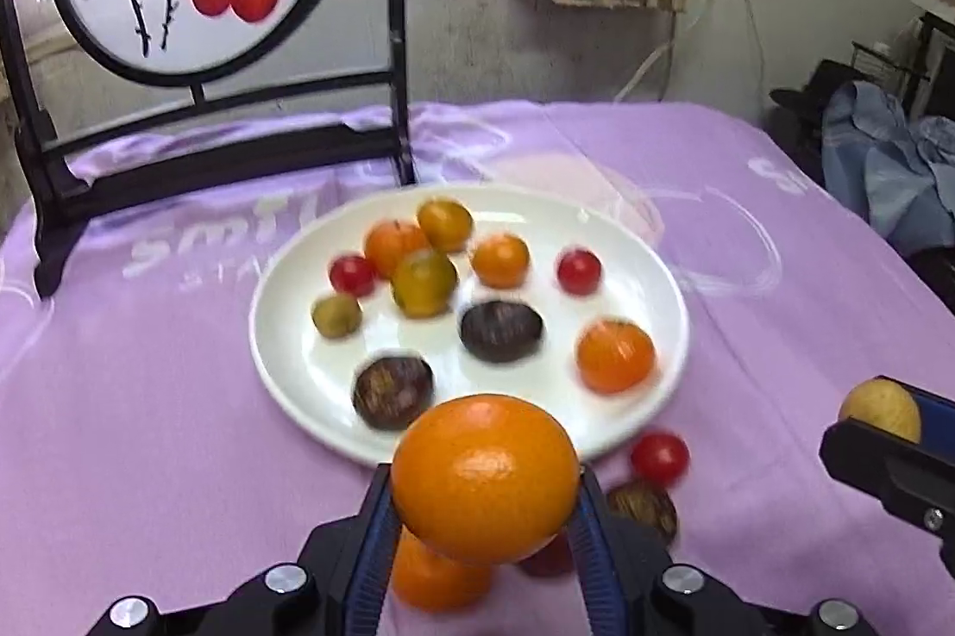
* **true width of the dark wrinkled fruit at [392, 390]:** 1.6 inches.
* **lens-to-dark wrinkled fruit at [392, 390] distance:** 10.0 inches.
* **point-to-point distance the dark wrinkled fruit at [392, 390]–the small yellow fruit at [880, 402]:** 8.2 inches.
* **the white plate at [305, 371] distance from lens:** 11.3 inches.
